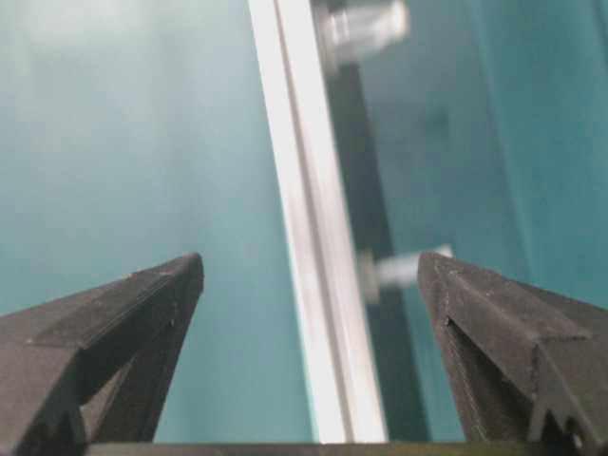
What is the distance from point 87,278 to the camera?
363 mm

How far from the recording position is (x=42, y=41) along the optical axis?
0.399 m

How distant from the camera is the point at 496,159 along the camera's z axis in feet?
1.125

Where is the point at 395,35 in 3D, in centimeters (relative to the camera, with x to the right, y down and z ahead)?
(5.6, -11.8, 36.2)

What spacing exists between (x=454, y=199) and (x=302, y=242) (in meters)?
0.098

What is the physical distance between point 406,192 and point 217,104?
0.126 metres

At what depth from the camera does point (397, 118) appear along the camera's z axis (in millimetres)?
355

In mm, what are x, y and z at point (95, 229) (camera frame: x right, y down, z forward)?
(-122, -5, 368)

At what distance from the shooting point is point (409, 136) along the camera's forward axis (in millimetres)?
353

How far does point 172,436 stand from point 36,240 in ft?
0.468

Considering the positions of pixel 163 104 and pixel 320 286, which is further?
pixel 163 104

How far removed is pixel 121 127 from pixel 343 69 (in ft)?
0.460

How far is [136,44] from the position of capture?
1.282 ft

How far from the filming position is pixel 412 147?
0.352 m

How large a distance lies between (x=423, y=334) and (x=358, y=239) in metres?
0.063

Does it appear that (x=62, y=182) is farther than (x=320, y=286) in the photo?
Yes

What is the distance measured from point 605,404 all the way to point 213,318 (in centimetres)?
29.2

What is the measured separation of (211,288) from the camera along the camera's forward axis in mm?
354

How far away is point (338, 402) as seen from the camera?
11.01 inches

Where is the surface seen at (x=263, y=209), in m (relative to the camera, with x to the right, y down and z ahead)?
(-0.021, -0.016, 0.358)
